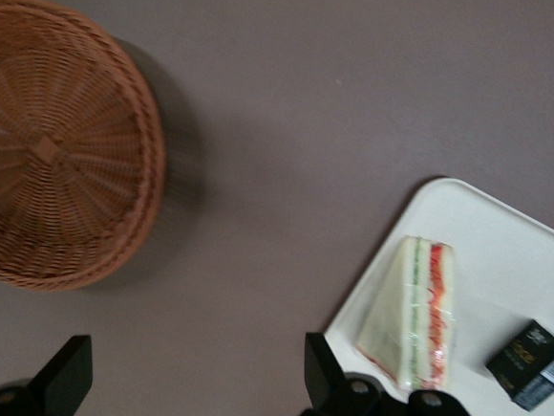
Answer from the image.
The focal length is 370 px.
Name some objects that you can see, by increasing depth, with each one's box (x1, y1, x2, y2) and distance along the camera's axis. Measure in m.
wrapped sandwich: [356, 237, 454, 390]; 0.347 m
small black box: [486, 320, 554, 411]; 0.362 m
white tray: [325, 179, 554, 416]; 0.381 m

